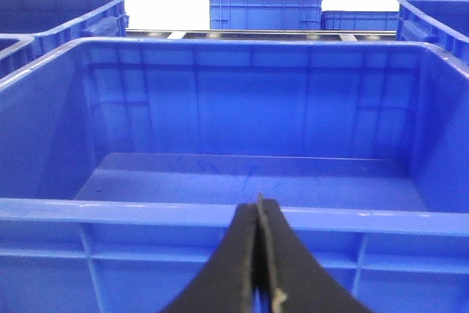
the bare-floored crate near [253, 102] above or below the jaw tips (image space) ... above
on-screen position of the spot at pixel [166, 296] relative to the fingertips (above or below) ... below
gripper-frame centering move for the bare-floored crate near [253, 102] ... left 0.2 centimeters; down 7.7 centimeters
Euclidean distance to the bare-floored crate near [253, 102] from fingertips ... 38.5 centimeters
